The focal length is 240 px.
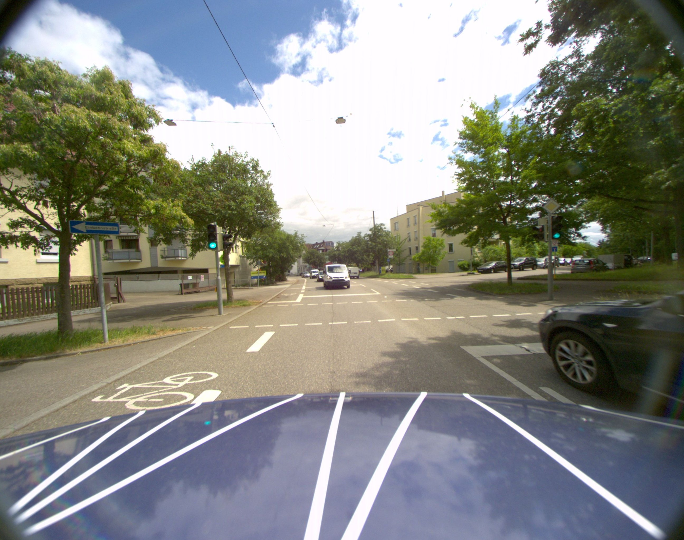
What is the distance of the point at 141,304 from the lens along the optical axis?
15.0 m

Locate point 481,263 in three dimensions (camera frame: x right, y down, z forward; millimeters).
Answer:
(21167, -1441, 36917)

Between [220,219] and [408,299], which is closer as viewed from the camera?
[220,219]

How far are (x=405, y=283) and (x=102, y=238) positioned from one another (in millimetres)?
21469

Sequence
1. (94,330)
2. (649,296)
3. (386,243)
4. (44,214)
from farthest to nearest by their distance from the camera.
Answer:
(386,243), (649,296), (94,330), (44,214)

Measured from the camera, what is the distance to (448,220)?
44.7 ft

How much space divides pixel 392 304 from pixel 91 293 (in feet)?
44.4

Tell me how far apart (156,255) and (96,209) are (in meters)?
24.2

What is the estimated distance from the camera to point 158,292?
21835 millimetres

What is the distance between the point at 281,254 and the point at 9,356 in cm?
2625

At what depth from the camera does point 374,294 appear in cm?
1545

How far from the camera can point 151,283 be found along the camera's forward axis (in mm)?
21758

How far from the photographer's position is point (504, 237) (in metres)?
12.4

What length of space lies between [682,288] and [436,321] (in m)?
13.6

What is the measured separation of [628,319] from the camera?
633cm

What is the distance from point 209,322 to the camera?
8155mm

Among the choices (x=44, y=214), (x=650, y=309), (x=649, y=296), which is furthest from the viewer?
(x=649, y=296)

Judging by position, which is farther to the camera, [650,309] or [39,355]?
[650,309]

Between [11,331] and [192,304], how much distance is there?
6.38 meters

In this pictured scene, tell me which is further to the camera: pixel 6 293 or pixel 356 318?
pixel 6 293

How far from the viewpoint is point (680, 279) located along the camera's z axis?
13.4 m

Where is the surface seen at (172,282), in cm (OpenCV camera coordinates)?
(-1593, 93, 2237)

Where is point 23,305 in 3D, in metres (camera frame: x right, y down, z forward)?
(-14.10, 1.43, 10.58)
